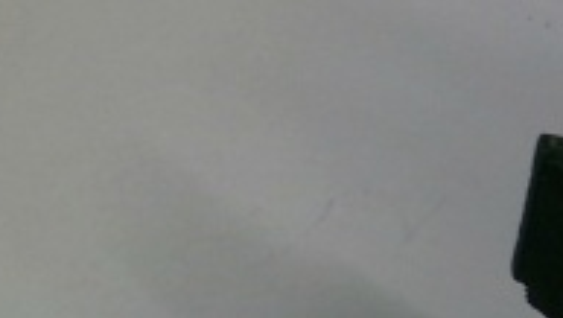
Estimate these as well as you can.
Q1. Which is at a greater distance from the camera, point (10, 293) or point (453, 62)?
A1. Point (453, 62).

Q2. Estimate depth: point (278, 7).
A2. 0.195m.

Q3. What is the depth value of point (354, 304)?
A3. 0.143m.

Q4. Can you tell me whether point (18, 237) or point (284, 18) is closer to the camera?
A4. Point (18, 237).

